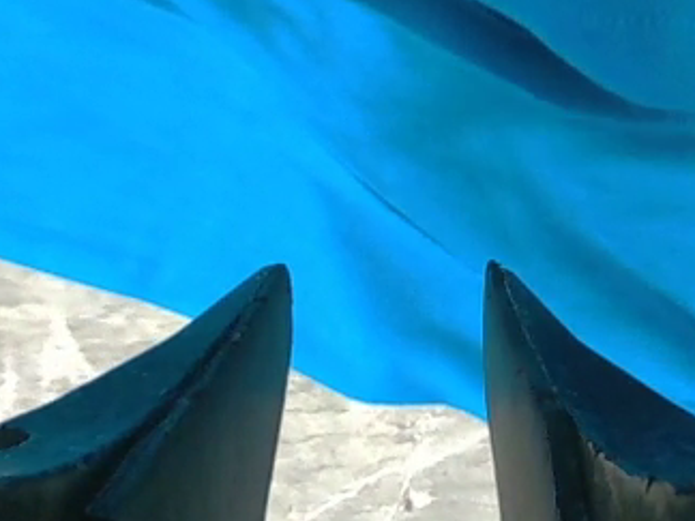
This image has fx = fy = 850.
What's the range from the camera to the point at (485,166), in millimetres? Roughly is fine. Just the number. 178
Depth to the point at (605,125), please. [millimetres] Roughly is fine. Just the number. 164
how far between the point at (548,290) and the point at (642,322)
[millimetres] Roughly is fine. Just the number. 24
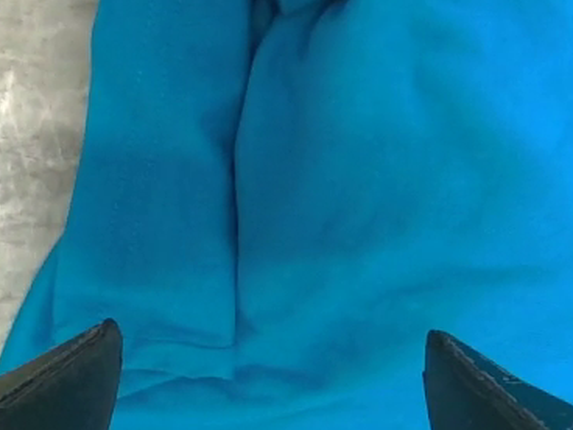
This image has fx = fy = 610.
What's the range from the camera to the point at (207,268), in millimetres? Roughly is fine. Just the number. 197
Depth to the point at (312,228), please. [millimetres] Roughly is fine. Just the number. 188
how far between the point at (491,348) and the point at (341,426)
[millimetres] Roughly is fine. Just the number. 70
